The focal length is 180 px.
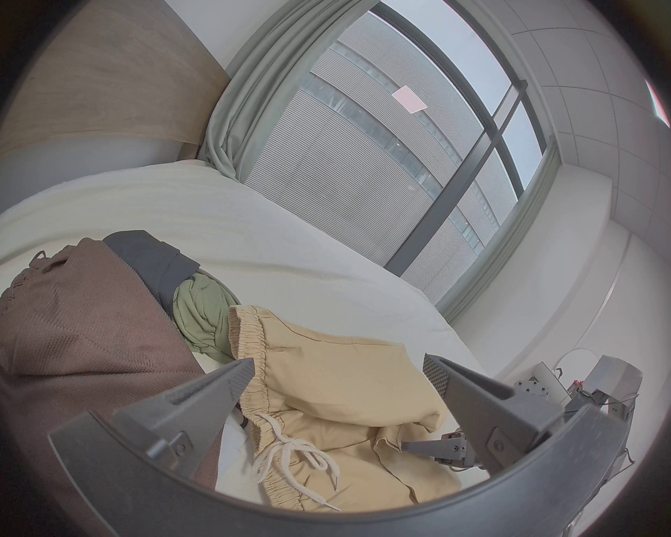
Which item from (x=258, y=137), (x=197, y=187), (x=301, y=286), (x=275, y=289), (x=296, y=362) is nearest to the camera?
(x=296, y=362)

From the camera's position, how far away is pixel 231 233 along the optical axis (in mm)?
428

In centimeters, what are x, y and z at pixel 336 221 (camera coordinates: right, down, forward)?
(0.4, -34.2, 127.1)

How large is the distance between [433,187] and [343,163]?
0.772m

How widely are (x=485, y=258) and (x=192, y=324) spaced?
208.6cm

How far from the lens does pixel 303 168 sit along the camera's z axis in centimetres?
103.8

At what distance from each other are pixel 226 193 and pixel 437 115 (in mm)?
1509

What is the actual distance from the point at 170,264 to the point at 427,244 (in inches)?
62.11

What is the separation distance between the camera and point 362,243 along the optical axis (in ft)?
4.643

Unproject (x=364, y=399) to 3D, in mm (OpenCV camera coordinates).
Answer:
(35, 157, 188)

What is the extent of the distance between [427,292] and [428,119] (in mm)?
1511

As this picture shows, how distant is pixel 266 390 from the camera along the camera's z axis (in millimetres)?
157

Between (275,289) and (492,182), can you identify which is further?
(492,182)

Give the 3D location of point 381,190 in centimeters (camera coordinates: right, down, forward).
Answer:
(32.9, -56.9, 122.2)

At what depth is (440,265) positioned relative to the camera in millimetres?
1552

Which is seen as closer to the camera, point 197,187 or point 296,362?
point 296,362

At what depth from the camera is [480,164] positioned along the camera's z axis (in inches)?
43.30

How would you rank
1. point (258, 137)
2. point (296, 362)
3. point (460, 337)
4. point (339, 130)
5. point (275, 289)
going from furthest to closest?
point (460, 337) → point (339, 130) → point (258, 137) → point (275, 289) → point (296, 362)

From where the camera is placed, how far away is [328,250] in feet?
2.784

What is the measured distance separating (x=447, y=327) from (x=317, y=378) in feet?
4.153

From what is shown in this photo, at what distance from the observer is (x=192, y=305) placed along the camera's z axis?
182 millimetres

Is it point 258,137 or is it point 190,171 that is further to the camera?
point 258,137

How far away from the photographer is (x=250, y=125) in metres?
0.721
